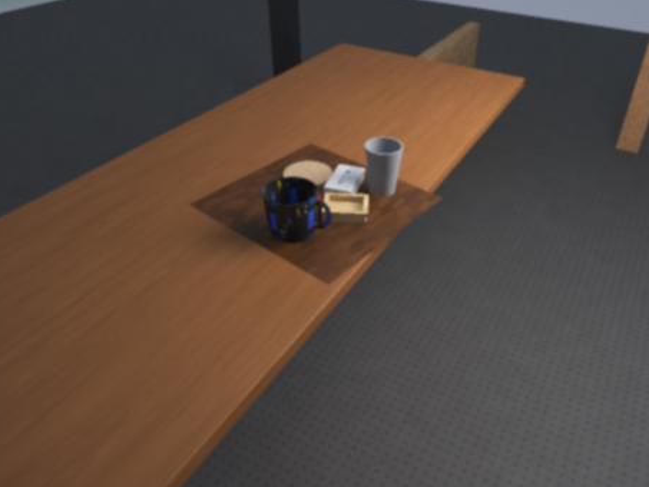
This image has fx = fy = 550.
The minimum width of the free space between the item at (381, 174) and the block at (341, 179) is 0.8 inches.
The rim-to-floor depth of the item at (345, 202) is 0.6 inches.
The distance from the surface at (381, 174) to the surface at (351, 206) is 3.5 inches.
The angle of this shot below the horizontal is 37°.
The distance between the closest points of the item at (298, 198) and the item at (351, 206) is 0.6 inches.
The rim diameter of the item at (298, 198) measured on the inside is 3.7 inches.
